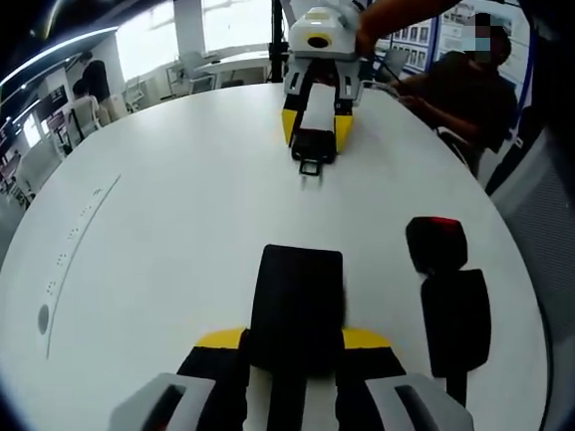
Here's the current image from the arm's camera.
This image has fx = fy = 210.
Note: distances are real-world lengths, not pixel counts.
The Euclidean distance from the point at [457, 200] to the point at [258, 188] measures 0.242 meters.
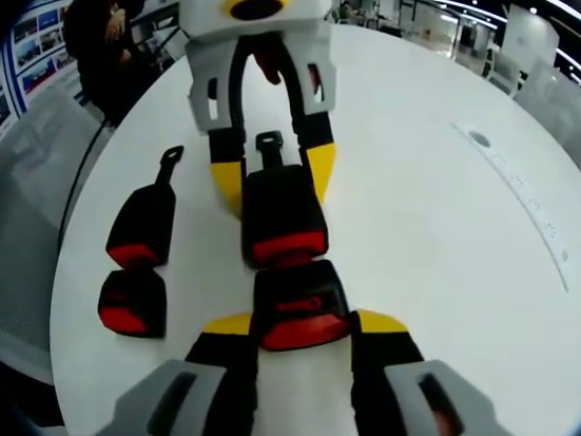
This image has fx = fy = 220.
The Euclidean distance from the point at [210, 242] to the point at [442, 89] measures 0.522 meters.
